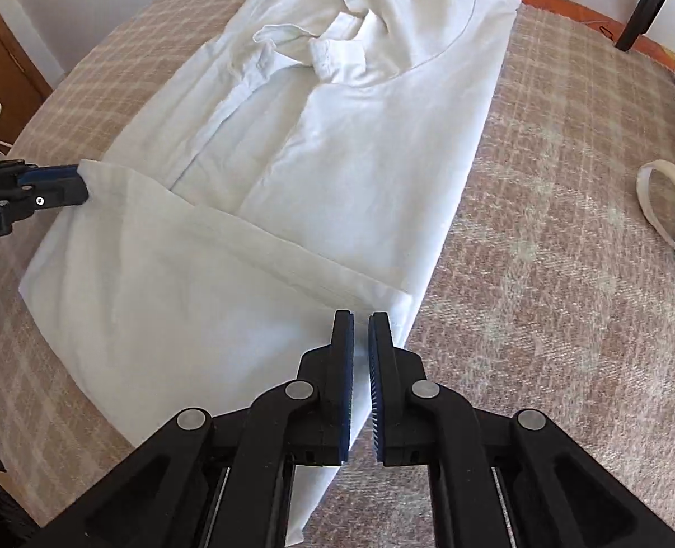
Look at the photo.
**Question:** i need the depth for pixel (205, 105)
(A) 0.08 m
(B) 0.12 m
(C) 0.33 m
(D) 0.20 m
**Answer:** D

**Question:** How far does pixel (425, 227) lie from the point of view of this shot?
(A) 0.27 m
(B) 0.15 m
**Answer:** B

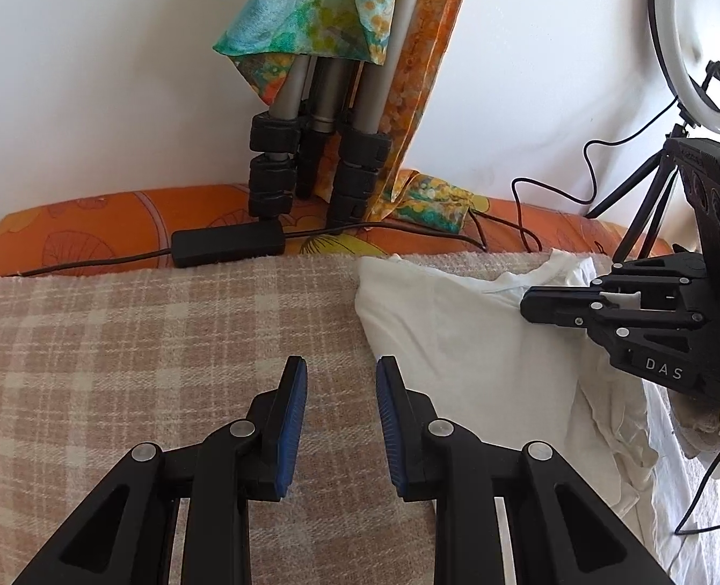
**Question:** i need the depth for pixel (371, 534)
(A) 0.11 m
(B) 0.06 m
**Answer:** A

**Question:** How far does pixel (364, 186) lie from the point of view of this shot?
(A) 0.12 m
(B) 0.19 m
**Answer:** B

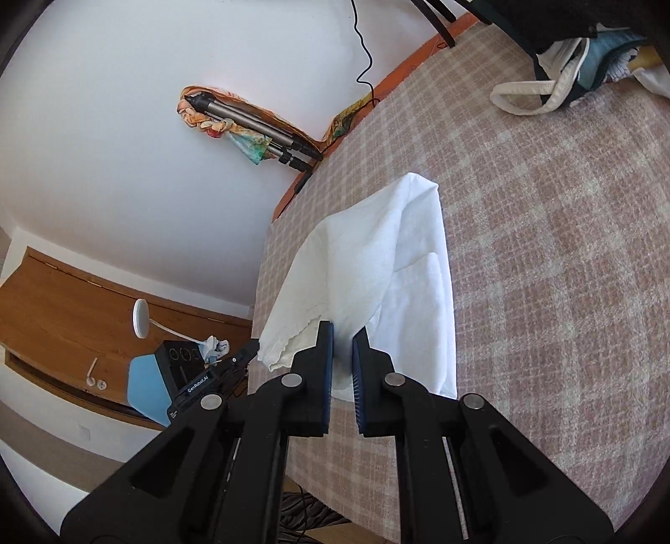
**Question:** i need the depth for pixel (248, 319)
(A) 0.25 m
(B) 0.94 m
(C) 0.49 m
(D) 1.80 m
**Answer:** D

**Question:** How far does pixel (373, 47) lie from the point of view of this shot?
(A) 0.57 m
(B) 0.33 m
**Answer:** B

